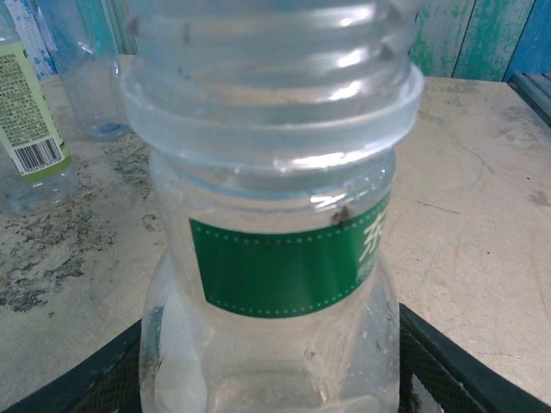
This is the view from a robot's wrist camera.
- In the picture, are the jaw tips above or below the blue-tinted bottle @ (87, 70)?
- below
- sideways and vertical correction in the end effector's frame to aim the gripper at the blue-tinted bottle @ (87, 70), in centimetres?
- left: 17.9 cm and up: 4.6 cm
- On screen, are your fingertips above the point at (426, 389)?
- yes
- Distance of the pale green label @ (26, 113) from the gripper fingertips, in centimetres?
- 22.7 cm
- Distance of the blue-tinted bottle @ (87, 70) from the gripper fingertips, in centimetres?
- 32.2 cm
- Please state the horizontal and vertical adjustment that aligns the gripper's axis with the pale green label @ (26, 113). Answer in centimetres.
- left: 16.7 cm and up: 2.9 cm
